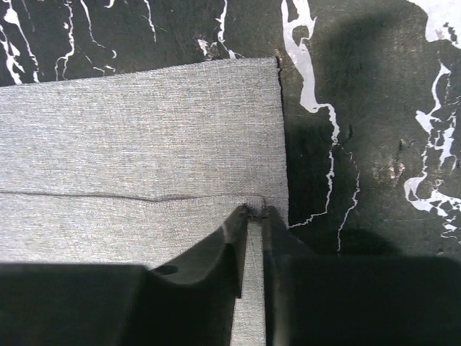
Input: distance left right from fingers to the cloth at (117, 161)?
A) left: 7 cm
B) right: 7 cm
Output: A)
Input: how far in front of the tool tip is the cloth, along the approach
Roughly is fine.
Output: 3 cm
